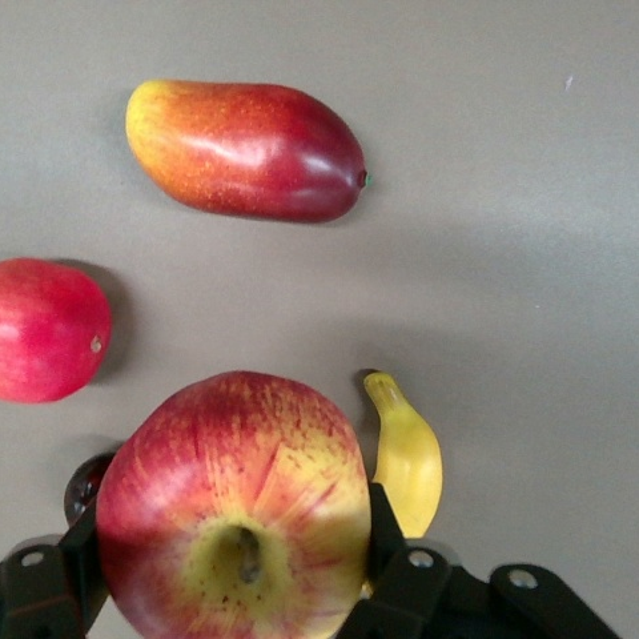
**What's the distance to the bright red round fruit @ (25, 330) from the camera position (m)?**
0.242 m.

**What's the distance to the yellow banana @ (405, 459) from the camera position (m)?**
0.295 m.

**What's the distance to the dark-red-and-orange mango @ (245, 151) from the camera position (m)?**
0.233 m.

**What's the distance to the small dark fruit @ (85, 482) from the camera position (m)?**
0.285 m.

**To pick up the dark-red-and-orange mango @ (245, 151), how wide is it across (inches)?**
2.4 in.

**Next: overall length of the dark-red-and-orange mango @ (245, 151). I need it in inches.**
4.6 in.

